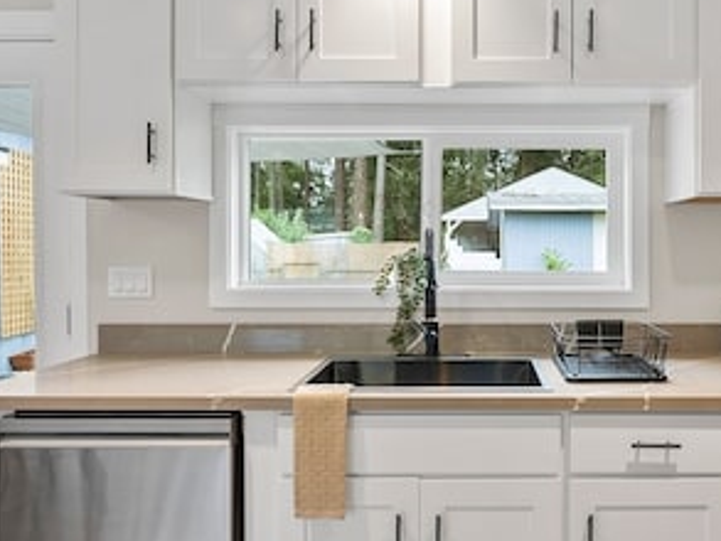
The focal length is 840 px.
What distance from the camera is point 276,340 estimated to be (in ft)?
9.90

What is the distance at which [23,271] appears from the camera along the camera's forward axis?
3.25m

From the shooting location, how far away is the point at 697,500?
214 cm

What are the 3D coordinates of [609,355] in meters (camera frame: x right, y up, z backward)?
(0.79, -0.27, -2.60)

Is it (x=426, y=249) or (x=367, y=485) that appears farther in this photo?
(x=426, y=249)

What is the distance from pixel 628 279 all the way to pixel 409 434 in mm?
1124

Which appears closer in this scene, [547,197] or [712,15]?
[712,15]

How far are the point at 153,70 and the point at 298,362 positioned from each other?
1020 mm

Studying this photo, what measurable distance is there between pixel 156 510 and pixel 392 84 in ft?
4.54

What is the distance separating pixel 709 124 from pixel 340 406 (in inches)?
54.7

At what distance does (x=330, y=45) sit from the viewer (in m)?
2.59

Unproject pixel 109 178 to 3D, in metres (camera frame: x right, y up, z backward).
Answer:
(-0.76, 0.28, -2.69)

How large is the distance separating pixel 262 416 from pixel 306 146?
118 centimetres

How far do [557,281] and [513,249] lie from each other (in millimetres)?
199

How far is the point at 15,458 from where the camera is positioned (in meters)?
2.33

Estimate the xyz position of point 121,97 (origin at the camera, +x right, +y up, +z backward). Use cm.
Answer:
(-72, 53, -267)

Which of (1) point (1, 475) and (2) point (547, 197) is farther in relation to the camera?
(2) point (547, 197)

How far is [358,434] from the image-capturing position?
7.36ft

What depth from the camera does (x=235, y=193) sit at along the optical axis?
3079mm

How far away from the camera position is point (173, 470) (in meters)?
2.28

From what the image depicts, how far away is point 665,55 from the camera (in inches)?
96.8
